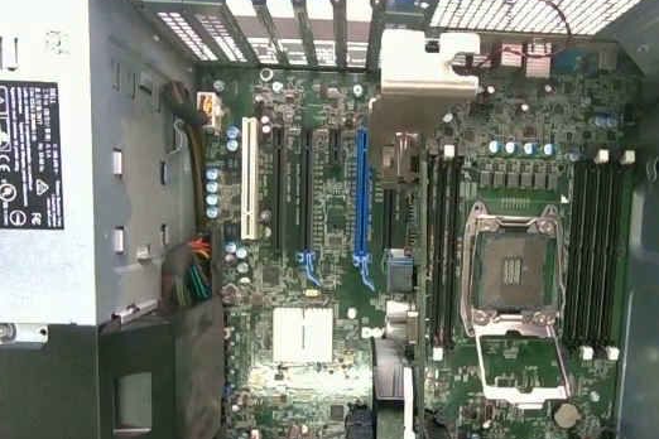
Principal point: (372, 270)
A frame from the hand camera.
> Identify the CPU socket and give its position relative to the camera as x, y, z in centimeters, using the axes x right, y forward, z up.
(10.8, 38.1, -0.8)
